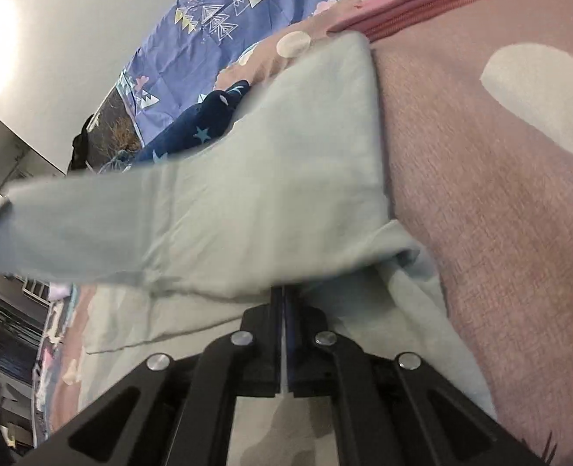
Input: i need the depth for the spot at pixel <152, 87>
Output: 85.2 cm
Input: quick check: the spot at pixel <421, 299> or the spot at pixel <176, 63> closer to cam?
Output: the spot at pixel <421, 299>
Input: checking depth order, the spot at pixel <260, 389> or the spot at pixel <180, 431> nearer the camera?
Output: the spot at pixel <180, 431>
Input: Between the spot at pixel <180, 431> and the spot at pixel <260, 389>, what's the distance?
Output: 2.9 cm
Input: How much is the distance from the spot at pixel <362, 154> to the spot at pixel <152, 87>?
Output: 107.2 cm
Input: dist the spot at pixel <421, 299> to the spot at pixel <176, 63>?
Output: 106.0 cm
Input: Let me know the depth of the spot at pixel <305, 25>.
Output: 39.8 cm
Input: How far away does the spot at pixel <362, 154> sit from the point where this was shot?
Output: 12.0 cm
